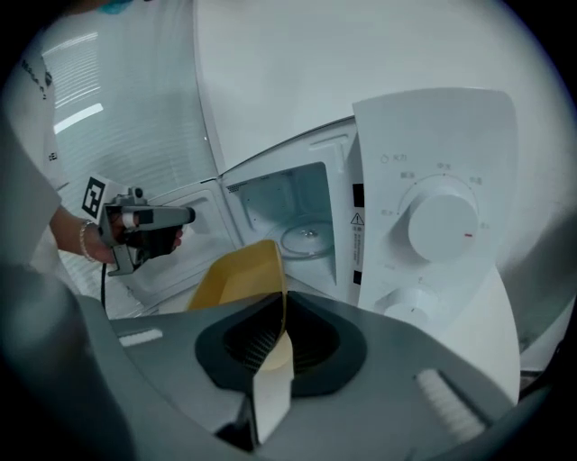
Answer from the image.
So how far away from us is the surface at (x=202, y=259) in this picture (inches)?
13.2 in
Compute the depth of the surface at (x=192, y=209) in camera coordinates. Answer in inches.
7.1 in
How far back from the lens is the surface at (x=294, y=157) (inches)?
5.8 in
Please tell me the depth of the surface at (x=290, y=201) as seen from the camera. Answer in inches.
19.4 in
The surface at (x=262, y=216) and the surface at (x=336, y=145): which is further from the camera?
the surface at (x=262, y=216)
For the log: distance between the surface at (x=294, y=157) and the surface at (x=177, y=300) (inches)?
17.4 in
Tell me the distance from the viewpoint to the surface at (x=177, y=300). Answer in inches.
11.3 in
